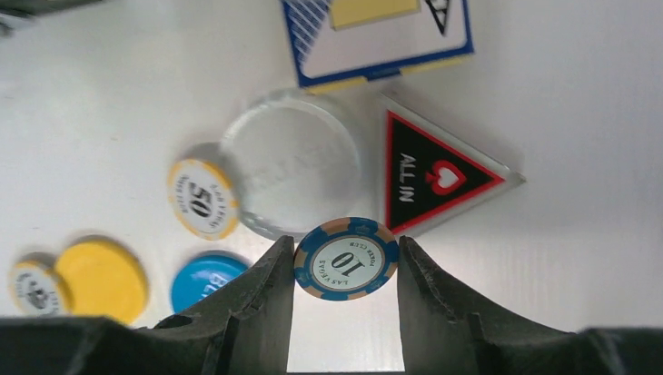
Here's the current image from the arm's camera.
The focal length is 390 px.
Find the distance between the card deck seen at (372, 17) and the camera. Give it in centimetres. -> 13.9
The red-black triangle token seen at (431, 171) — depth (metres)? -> 0.163
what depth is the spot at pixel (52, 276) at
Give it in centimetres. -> 20.8
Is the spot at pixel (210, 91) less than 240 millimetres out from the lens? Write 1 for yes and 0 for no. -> 1
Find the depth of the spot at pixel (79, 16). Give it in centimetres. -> 17.8
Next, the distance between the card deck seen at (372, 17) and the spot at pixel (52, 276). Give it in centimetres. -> 20.3
